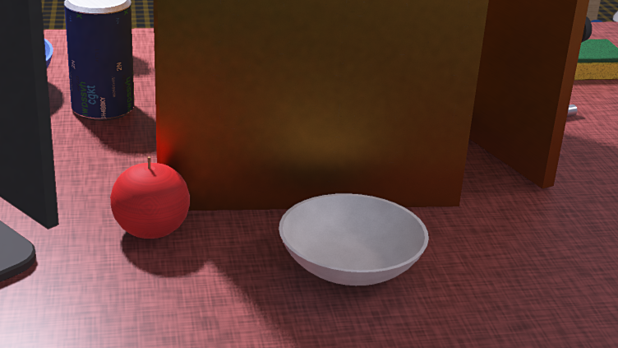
The bowl near column 352, row 238 is how far from the camera? ~0.842 m.
Could you estimate how far the can near column 99, row 54 is from the camera? ~0.991 m.
What's the camera depth reading for point column 299, row 215? ~0.829 m.
How far does point column 604, row 316 lie from the point of view of this shot? ~0.769 m.
